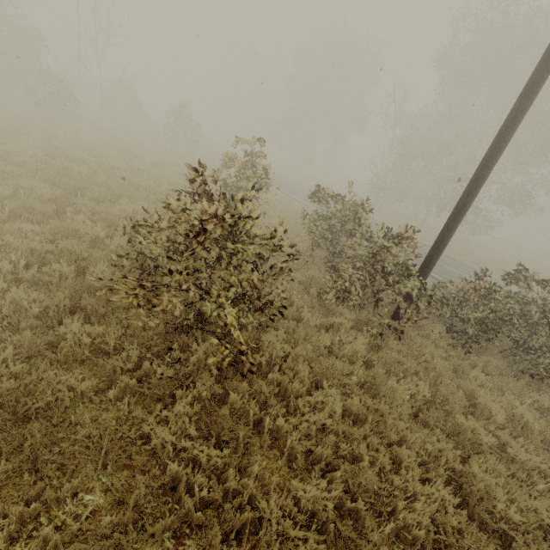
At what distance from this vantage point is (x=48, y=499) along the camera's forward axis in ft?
8.50

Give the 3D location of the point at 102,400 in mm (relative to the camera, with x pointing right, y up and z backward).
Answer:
(-2303, -1671, -3676)

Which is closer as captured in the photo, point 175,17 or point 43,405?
point 43,405

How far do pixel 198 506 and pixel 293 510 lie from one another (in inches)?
40.4

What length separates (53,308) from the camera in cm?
416

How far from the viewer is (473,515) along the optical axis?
3855mm

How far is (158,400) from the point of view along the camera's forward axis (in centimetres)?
391

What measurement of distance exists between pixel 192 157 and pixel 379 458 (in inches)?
790

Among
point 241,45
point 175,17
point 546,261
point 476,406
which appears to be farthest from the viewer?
point 175,17

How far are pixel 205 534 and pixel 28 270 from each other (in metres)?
5.01

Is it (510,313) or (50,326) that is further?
(510,313)

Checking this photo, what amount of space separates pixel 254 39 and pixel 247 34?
4.92ft

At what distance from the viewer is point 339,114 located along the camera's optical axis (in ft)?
105

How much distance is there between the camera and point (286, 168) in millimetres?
31750

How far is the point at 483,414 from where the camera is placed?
18.3 feet

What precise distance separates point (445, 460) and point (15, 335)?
6331mm

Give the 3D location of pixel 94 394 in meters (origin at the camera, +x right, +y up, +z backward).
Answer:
(-2.42, -1.61, -3.70)

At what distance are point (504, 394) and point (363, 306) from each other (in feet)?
12.2

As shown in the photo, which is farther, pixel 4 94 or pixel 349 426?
pixel 4 94

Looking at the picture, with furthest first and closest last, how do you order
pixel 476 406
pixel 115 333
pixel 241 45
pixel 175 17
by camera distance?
pixel 175 17
pixel 241 45
pixel 476 406
pixel 115 333
